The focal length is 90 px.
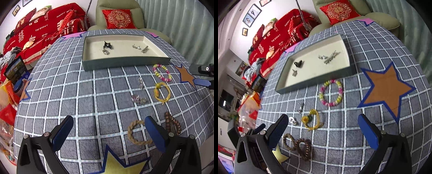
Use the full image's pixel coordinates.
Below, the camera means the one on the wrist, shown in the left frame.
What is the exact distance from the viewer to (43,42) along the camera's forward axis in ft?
2.57

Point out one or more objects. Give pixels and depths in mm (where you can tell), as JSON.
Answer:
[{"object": "dark brown bead bracelet", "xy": [172, 125]}, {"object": "long silver clip", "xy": [145, 49], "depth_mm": 295}, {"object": "checked tablecloth", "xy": [74, 85], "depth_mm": 196}]

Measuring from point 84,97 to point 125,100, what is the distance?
8.5cm

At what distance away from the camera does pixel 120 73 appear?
0.21 meters

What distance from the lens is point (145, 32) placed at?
0.53m

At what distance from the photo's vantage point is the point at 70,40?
0.40m

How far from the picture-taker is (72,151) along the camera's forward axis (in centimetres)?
10.6

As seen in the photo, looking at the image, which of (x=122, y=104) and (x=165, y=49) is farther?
(x=165, y=49)

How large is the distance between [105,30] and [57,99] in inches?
20.98

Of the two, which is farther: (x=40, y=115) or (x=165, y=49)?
(x=165, y=49)

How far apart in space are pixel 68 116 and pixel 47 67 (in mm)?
255

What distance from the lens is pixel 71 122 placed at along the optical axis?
9.8 cm

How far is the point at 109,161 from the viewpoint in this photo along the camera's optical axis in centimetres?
9.8

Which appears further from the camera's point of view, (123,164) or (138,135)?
(138,135)

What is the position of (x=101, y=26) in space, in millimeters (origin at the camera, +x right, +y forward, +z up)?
(-73, 833, 729)

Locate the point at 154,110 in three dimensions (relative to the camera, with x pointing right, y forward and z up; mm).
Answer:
(96, 151, -48)

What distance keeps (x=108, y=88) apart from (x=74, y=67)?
0.434ft

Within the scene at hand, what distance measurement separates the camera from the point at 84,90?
0.19m
